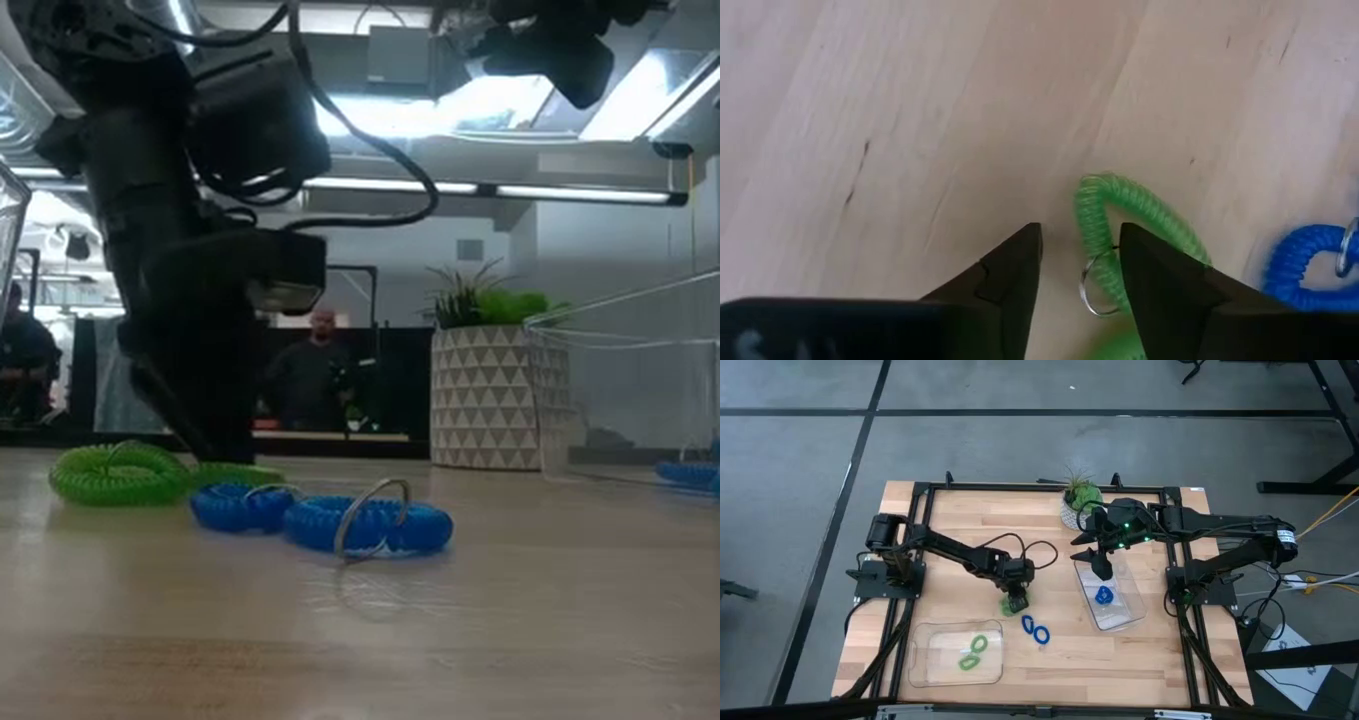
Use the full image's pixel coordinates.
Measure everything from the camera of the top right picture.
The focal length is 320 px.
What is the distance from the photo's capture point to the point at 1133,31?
0.334ft

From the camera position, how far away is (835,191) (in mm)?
88

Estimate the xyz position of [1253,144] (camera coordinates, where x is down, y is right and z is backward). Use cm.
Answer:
(-1.3, 7.2, -11.0)

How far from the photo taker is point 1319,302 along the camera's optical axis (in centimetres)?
11.2

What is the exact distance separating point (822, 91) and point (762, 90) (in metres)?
0.014

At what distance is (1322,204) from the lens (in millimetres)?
115

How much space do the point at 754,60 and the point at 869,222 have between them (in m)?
0.052

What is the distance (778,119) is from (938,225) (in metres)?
0.051

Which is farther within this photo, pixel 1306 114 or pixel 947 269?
pixel 1306 114

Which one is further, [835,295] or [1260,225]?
[1260,225]

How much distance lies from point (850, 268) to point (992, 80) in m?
0.066

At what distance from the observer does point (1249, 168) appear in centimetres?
10.9

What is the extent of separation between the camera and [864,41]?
0.089 m

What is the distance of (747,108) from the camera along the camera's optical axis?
84mm

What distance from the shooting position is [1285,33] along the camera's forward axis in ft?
0.365

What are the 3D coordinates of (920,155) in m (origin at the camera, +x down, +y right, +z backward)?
(-0.008, -0.035, -0.092)
